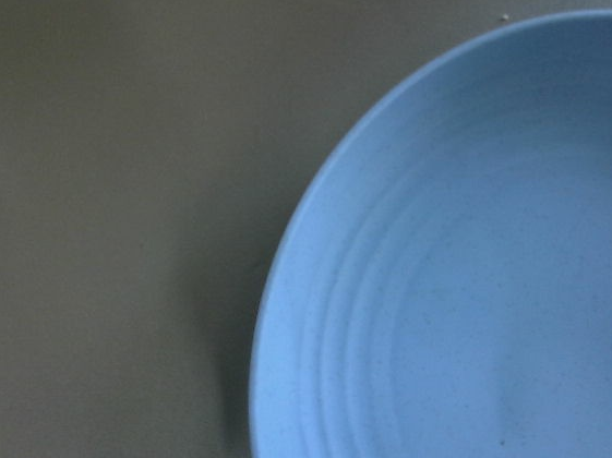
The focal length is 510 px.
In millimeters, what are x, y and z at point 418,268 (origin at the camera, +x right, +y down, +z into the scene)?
(37, 13, 168)

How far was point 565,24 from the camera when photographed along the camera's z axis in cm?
15.4

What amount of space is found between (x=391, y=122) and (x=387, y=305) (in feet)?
0.194

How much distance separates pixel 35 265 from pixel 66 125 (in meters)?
0.046

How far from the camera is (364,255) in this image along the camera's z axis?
16.2 centimetres

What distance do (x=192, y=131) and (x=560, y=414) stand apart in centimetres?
15.6

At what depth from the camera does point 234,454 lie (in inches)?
6.57

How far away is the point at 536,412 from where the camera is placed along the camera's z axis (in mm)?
170

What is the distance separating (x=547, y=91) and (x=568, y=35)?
1.8cm

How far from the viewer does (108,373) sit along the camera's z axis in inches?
6.48

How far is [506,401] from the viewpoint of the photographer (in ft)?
0.555

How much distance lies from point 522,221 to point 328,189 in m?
0.072

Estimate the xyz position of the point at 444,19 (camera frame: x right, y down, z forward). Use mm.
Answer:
(49, -74, 178)

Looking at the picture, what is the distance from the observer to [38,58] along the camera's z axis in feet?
0.547

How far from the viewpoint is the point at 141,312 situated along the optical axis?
166 mm

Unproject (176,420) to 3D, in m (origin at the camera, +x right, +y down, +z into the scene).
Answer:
(-0.042, 0.062, 0.166)

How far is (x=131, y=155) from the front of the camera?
16.8 centimetres

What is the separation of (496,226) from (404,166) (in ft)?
0.132
